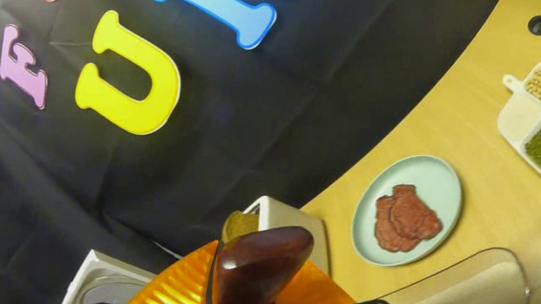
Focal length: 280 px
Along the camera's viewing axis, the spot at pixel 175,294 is 8.8 centimeters out.
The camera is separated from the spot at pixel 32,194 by 67.0 centimeters.
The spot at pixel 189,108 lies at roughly 59.9 centimeters from the camera.
